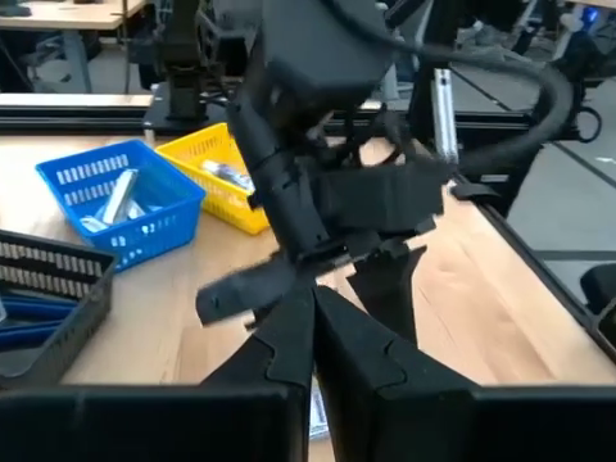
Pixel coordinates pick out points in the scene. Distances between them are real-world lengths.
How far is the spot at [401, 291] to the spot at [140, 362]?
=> Roughly 0.192 m.
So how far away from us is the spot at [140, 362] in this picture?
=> Roughly 0.292 m.
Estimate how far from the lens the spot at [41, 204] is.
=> Roughly 0.437 m.
